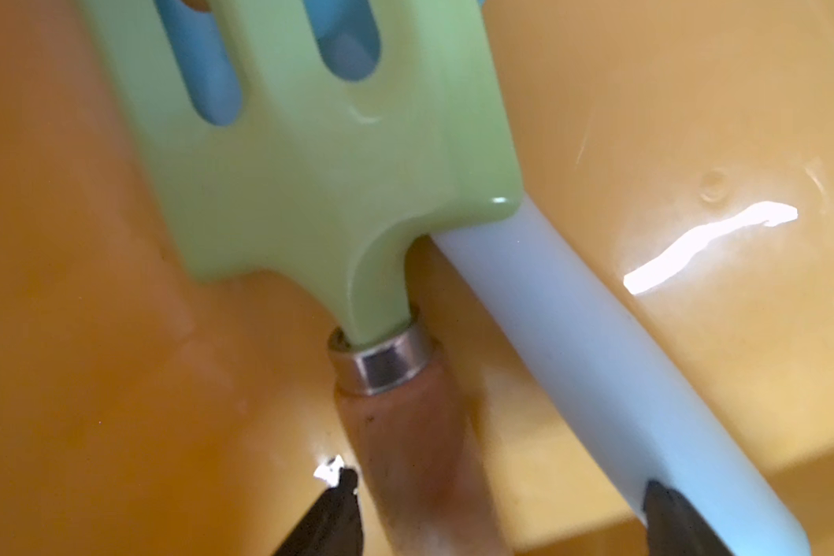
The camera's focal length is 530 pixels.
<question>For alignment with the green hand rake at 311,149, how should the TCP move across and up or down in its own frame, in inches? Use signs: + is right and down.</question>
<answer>(-1.1, -2.4)</answer>
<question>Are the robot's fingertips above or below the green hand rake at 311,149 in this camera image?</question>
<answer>below</answer>
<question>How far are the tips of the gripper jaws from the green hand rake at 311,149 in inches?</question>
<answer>2.7</answer>
